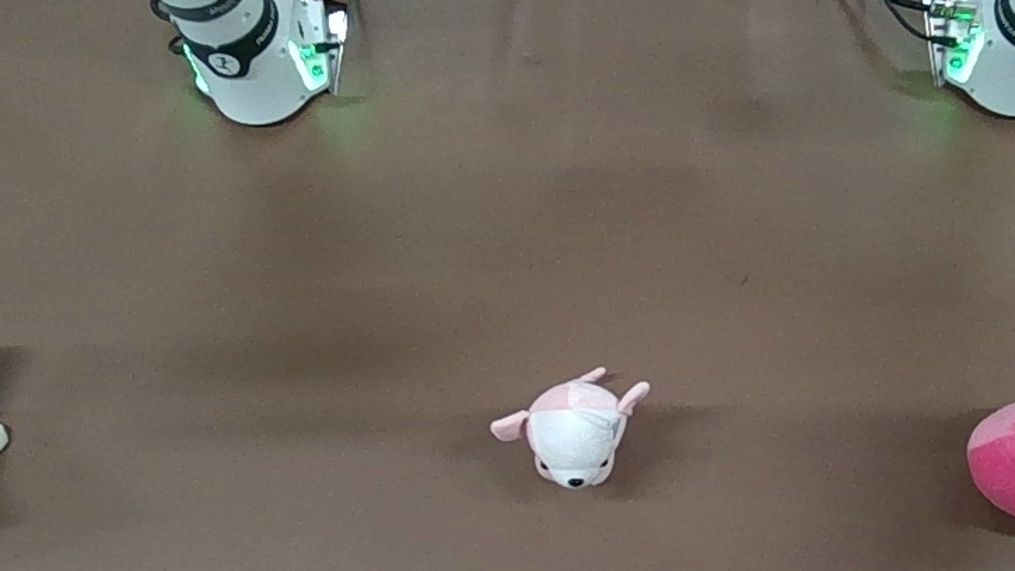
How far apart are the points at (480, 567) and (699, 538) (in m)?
0.256
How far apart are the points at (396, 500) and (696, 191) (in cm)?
56.0
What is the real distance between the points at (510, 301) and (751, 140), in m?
0.404
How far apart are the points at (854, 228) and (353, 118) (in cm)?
70.8
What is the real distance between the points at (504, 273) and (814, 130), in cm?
47.4
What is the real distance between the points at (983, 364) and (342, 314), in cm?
81.5
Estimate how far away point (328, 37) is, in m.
1.338
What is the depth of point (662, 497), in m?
1.100
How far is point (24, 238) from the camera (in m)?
1.240
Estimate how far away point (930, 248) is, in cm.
120.4
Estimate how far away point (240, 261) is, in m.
1.221
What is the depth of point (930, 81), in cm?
130.1
